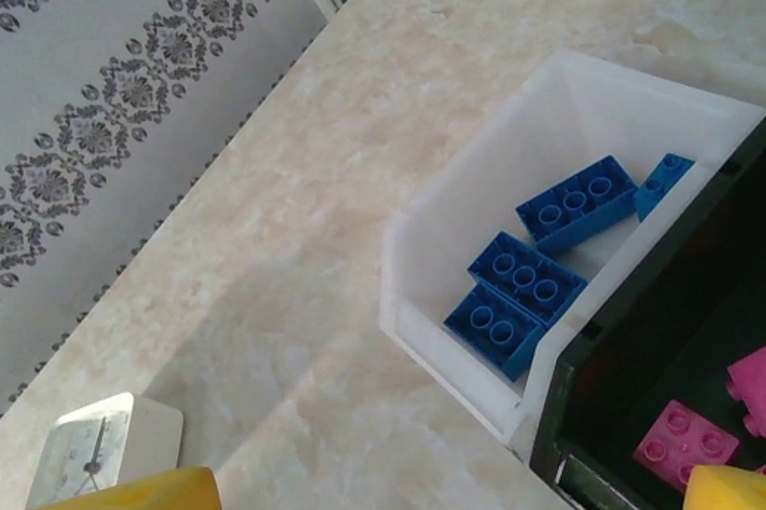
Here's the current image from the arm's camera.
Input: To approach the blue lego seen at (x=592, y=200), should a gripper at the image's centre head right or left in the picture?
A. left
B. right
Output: B
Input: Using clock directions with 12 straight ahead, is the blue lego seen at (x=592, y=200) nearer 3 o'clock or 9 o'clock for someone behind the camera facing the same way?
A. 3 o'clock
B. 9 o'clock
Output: A
